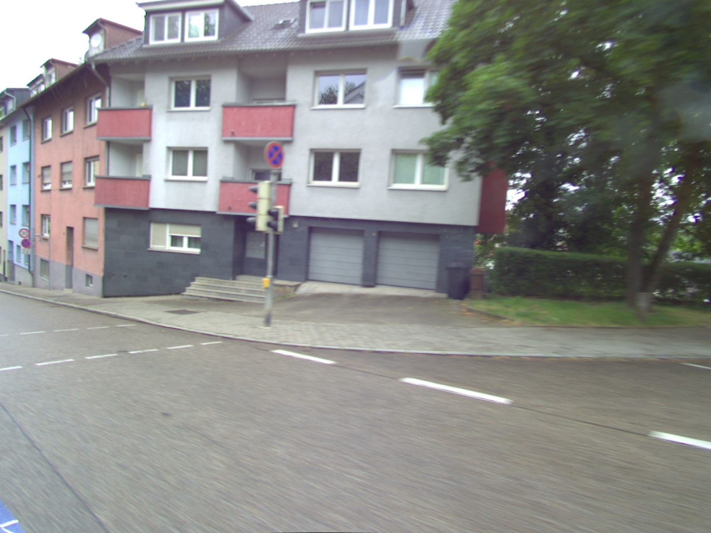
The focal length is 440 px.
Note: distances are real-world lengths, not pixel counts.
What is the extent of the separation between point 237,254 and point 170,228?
3.09 metres

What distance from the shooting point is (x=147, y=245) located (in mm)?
17722

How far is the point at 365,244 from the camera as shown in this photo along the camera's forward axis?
15.8 m

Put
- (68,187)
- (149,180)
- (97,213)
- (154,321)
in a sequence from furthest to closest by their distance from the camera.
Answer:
(68,187)
(97,213)
(149,180)
(154,321)

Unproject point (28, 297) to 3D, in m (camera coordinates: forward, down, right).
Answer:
(20.35, 1.47, -15.79)

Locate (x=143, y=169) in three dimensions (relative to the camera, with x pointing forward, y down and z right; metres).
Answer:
(17.36, -3.79, -8.59)

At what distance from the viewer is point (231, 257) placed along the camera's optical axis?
1686cm

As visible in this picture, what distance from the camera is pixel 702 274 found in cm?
1275

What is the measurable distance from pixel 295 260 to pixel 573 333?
9.60 metres

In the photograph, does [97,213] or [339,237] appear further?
[97,213]

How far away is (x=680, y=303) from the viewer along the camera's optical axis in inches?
516

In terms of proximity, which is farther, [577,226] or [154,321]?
[577,226]

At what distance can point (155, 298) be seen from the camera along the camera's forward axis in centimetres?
1743

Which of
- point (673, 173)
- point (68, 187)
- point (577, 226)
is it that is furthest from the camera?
point (68, 187)

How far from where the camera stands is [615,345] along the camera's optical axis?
8.85 m

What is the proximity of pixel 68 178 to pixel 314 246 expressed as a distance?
601 inches

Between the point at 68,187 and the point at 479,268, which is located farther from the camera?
the point at 68,187

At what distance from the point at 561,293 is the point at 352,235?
22.9 feet

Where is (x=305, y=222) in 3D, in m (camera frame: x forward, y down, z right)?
(16.04, -1.56, -1.85)

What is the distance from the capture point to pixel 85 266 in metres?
20.3

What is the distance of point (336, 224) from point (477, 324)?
7032 millimetres

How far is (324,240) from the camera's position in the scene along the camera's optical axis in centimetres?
1639

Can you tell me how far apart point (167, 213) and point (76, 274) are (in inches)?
301
